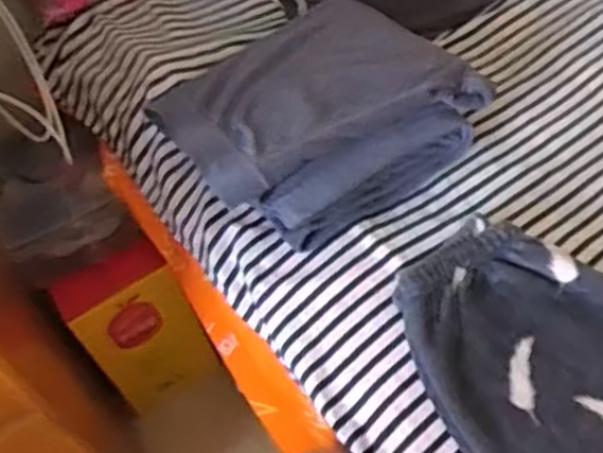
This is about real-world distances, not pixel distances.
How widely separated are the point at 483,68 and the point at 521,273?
1.166 ft

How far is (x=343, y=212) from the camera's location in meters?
0.80

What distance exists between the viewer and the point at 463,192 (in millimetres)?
832

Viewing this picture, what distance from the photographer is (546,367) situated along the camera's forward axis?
66.0 centimetres

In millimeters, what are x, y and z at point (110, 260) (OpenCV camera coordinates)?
(-242, 40, 989)

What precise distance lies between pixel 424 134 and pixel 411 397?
0.29m

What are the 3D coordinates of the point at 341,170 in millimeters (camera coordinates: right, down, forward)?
(44, -61, 771)

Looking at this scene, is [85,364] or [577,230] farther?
[85,364]

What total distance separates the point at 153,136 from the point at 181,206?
0.10m

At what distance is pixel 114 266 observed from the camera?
997mm

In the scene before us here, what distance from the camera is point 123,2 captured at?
1.03 metres

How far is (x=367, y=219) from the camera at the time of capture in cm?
81.2

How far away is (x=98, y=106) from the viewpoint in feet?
3.21

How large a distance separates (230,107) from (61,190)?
1.124ft

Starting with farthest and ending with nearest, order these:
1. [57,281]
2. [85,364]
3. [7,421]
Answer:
[85,364] → [57,281] → [7,421]

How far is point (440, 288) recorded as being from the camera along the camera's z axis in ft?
2.28

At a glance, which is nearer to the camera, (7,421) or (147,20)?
(7,421)

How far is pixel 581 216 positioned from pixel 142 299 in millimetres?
595

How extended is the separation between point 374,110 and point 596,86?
37.1cm

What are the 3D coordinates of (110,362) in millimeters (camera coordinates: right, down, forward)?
(-257, 182, 1070)

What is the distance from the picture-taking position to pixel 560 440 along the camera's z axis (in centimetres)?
61.7

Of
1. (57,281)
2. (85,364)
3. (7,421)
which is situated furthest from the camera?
(85,364)
